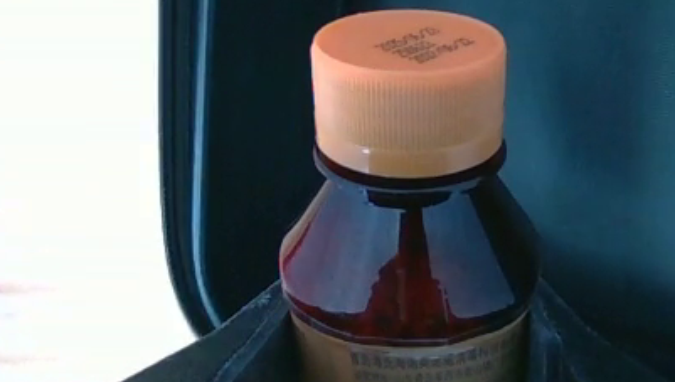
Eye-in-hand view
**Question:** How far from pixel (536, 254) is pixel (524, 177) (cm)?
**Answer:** 12.8 cm

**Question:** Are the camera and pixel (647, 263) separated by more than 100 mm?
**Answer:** yes

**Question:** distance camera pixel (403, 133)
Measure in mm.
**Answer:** 97 mm

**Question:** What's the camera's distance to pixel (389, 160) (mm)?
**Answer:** 99 mm

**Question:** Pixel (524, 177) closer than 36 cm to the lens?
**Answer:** yes

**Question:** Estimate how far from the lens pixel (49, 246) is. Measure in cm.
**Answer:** 35.1 cm

